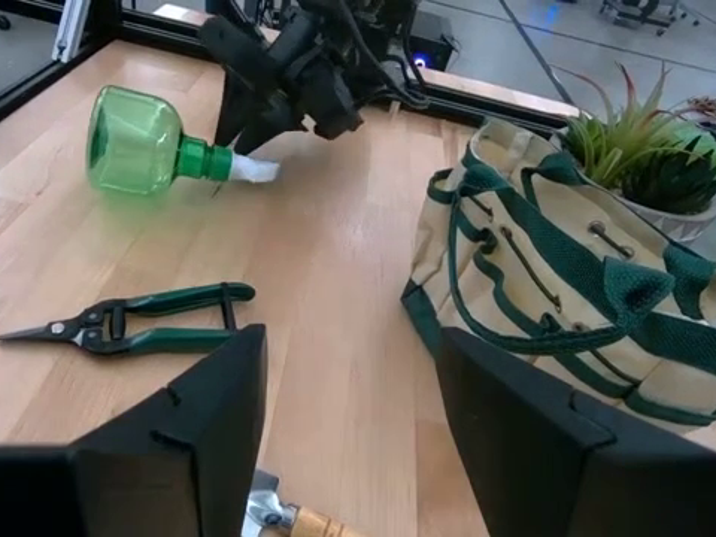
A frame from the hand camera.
the white pot near (x=683, y=225) sideways correction ... Right: 25 cm.
TCP approach distance the bag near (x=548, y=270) ... 14 cm.
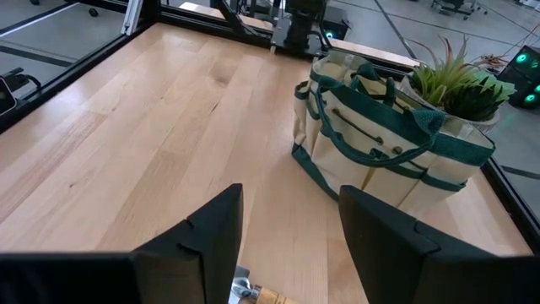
the bag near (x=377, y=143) sideways correction ... Right: 10 cm.
TCP approach distance the bag ... 17 cm.
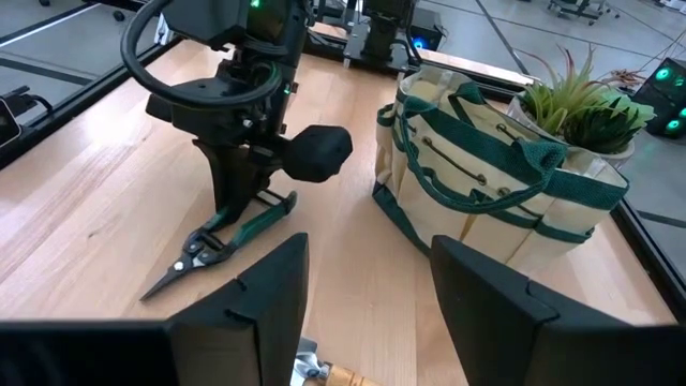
the white pot near (x=623, y=156) sideways correction ... Right: 26 cm.
TCP approach distance the white pot near (x=623, y=156) ... 23 cm.
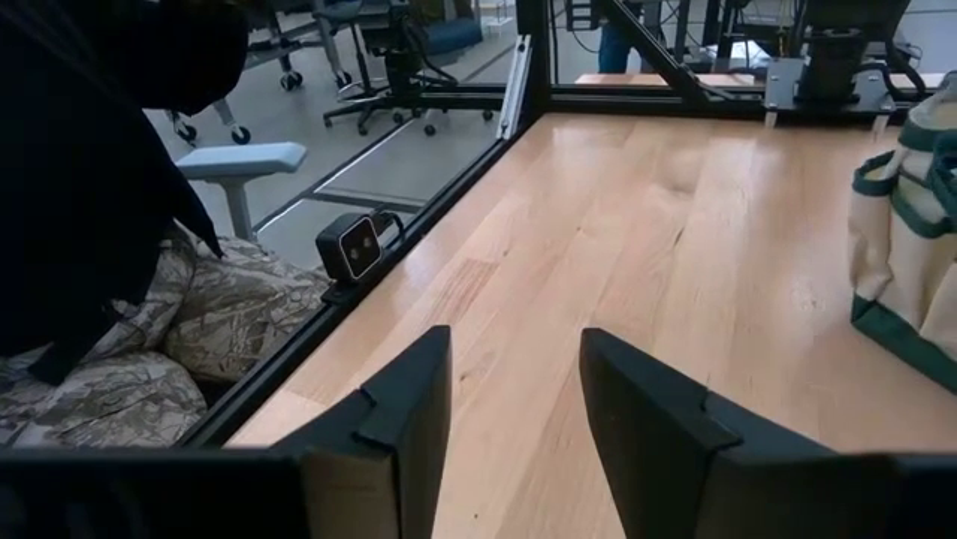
the bag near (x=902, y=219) sideways correction ... Right: 24 cm.
TCP approach distance the bag ... 18 cm.
